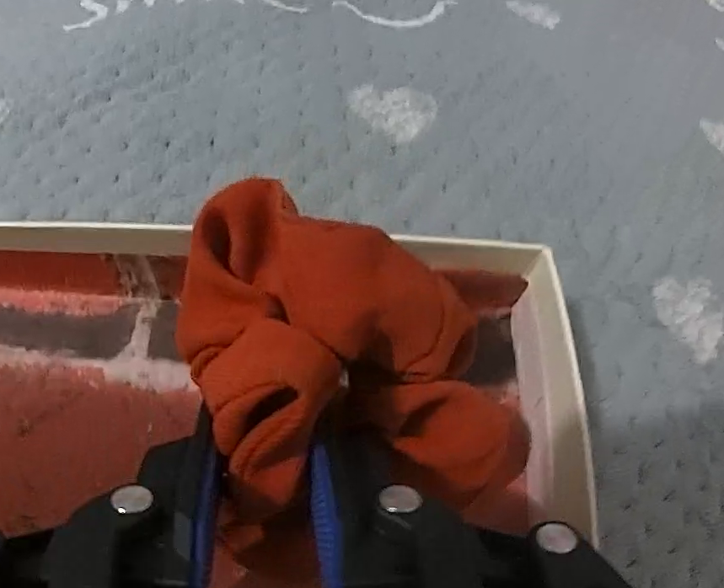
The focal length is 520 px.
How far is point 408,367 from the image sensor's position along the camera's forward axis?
0.105 metres

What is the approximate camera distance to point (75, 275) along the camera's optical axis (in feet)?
0.482

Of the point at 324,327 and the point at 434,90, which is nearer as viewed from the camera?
the point at 324,327

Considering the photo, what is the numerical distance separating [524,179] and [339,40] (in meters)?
0.121

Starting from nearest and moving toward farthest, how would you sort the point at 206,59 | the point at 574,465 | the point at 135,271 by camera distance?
the point at 574,465 → the point at 135,271 → the point at 206,59

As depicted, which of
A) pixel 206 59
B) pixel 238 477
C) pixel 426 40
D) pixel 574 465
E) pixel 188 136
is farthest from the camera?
pixel 426 40

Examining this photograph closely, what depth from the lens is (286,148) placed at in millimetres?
199

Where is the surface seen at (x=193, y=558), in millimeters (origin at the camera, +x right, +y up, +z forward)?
(-22, -38, 65)

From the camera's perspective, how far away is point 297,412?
8.8 centimetres

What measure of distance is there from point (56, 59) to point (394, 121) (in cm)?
18.8

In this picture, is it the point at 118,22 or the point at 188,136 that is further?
the point at 118,22

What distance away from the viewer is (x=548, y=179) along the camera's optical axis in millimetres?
208

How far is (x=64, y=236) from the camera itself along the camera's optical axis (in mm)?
135

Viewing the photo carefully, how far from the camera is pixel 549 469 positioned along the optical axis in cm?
12.5

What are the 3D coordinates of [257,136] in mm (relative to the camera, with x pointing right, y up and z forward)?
(-41, 64, 201)

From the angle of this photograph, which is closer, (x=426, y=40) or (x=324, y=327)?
(x=324, y=327)

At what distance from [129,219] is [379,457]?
0.428ft

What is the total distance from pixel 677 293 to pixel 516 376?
3.58 inches

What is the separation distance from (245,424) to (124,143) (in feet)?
0.510

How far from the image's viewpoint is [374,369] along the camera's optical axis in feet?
0.338

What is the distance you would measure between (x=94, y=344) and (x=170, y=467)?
0.080 metres

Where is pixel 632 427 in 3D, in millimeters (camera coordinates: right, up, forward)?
(92, -45, 154)

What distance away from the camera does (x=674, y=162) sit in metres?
0.225
